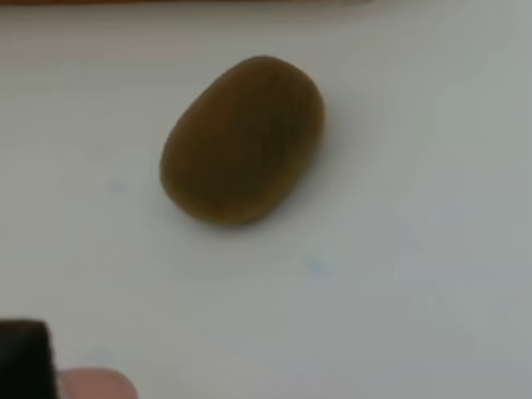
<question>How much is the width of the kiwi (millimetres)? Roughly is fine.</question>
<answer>Looks like 78 mm.</answer>
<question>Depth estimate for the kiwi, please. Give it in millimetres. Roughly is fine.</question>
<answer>455 mm from the camera.</answer>
